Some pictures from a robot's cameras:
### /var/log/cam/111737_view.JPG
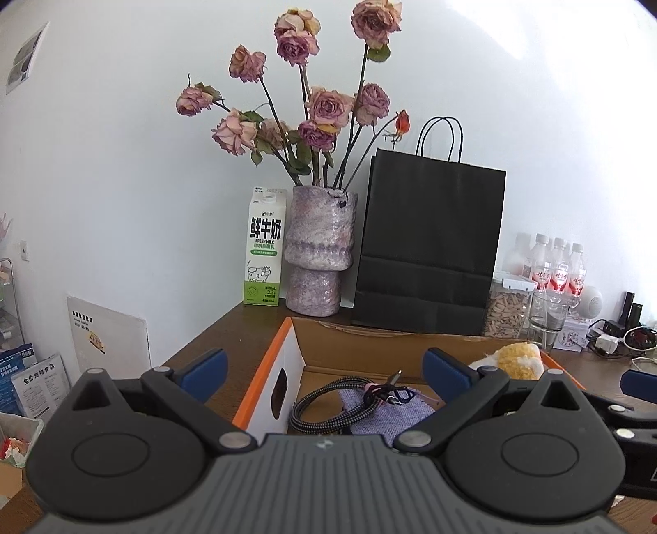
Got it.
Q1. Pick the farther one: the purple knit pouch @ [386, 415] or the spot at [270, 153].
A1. The farther one is the spot at [270, 153].

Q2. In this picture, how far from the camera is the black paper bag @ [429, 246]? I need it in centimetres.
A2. Looks like 53.2 centimetres.

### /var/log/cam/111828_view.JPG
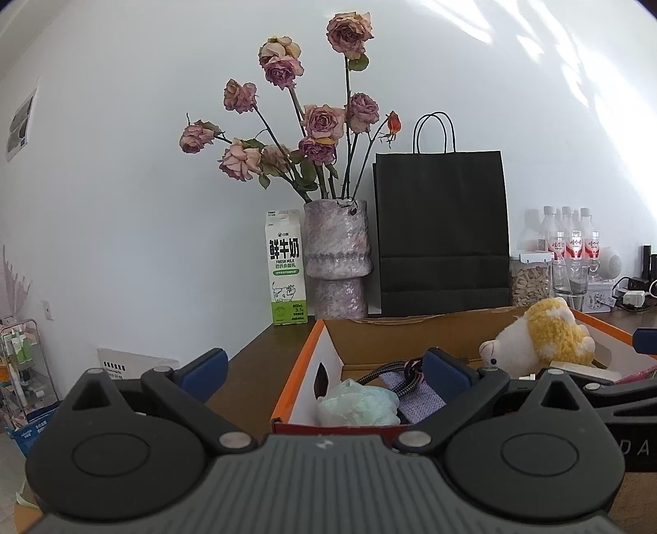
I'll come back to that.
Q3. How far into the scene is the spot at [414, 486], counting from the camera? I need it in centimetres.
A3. Approximately 4.4 centimetres.

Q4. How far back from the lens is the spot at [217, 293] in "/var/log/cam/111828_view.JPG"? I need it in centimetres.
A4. It's roughly 75.2 centimetres from the lens.

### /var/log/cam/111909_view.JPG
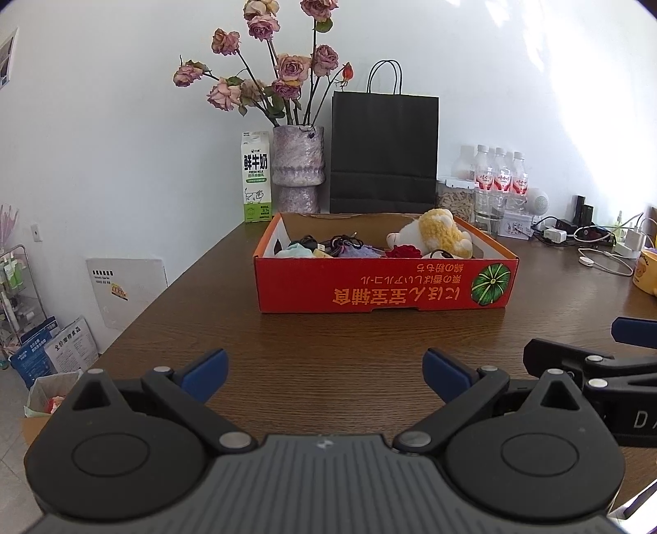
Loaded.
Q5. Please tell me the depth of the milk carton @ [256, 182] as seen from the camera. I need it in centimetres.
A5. I'd estimate 73.4 centimetres.

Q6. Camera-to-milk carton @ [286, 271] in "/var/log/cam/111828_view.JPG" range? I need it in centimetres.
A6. The milk carton @ [286, 271] in "/var/log/cam/111828_view.JPG" sits about 61.2 centimetres away.

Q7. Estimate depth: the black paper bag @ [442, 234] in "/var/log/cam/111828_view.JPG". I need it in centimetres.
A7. That's 54.0 centimetres.

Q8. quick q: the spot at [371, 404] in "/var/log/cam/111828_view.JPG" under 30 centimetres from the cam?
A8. Yes.

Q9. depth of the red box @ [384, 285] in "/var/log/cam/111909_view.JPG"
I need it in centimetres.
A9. About 34.2 centimetres.

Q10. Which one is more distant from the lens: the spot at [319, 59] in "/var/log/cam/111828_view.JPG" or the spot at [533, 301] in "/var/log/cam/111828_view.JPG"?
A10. The spot at [319, 59] in "/var/log/cam/111828_view.JPG" is further.

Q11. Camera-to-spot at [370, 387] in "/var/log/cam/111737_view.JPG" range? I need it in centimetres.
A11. Its depth is about 24.8 centimetres.

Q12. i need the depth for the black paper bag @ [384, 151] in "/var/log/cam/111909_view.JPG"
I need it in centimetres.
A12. Looks like 67.2 centimetres.

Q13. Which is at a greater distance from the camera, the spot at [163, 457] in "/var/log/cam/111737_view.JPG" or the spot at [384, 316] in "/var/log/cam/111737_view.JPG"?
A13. The spot at [384, 316] in "/var/log/cam/111737_view.JPG" is the more distant one.

